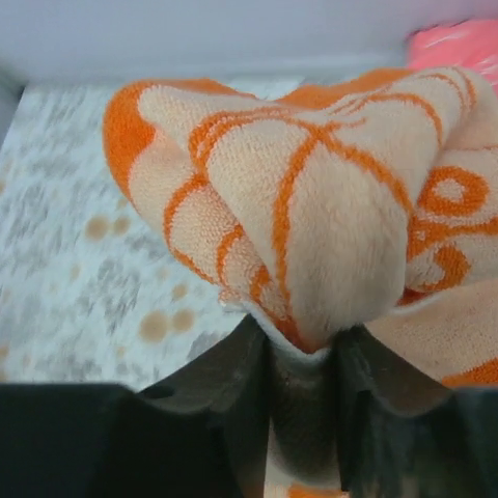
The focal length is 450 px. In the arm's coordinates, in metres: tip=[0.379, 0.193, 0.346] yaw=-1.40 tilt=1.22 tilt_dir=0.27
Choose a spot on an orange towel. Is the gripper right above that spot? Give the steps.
Orange towel: pixel (348, 199)
Spot straight below the gripper: (302, 306)
Offset right in the picture: about 0.025 m
Offset up in the picture: about 0.014 m
Picture right, in the arm's axes = (cos(yaw), sin(yaw)) = (cos(-1.40), sin(-1.40)) = (0.170, -0.985)
Picture up, in the arm's axes = (-sin(yaw), cos(yaw)) = (0.985, 0.170)
Move = offset right * picture right + offset up * picture up = 0.025 * (0.170, -0.985) + 0.014 * (0.985, 0.170) = (0.018, -0.022) m
Goal = tip + move = (0.379, 0.193) + (0.018, -0.022) = (0.397, 0.171) m
Length of the move = sqrt(0.018^2 + (-0.022)^2) = 0.028 m
Lined up (within 0.02 m)? 0.028 >= 0.02, so no
